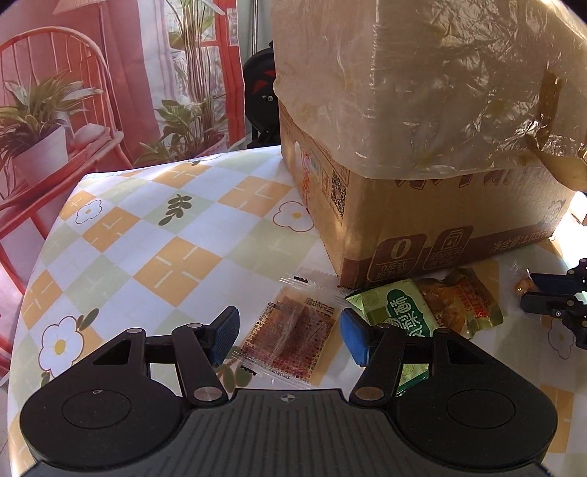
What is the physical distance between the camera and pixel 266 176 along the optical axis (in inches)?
11.51

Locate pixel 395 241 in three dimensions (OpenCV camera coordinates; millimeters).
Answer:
(63, -4, 153)

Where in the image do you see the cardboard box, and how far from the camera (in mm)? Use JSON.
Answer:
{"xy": [422, 220], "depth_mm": 144}

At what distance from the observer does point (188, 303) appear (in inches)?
7.33

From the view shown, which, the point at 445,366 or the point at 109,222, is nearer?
the point at 445,366

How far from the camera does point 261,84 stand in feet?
3.492

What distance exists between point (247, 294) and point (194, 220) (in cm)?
9.9

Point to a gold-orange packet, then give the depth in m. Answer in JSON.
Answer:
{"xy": [458, 301], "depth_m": 0.170}

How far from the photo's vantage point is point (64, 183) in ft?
1.489

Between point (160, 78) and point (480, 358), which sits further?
point (160, 78)

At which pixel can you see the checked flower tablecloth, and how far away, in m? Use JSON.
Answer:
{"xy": [165, 238], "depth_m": 0.231}

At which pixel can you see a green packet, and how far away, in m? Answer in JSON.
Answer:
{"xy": [400, 312], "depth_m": 0.158}

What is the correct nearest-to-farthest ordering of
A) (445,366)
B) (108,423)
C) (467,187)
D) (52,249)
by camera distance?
(108,423), (445,366), (467,187), (52,249)

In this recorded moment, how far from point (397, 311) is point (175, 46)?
0.810 metres

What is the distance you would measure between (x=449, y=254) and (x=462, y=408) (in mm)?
155

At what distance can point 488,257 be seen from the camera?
0.198 m

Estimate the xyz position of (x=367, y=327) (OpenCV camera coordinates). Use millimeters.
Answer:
(32, 32, 105)

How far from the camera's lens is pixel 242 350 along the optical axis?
0.163 m

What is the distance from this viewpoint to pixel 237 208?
257 millimetres

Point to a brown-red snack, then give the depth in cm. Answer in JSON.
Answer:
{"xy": [293, 330], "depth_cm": 17.2}

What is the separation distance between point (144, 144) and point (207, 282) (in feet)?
2.043

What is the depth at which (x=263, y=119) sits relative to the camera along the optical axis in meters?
1.183
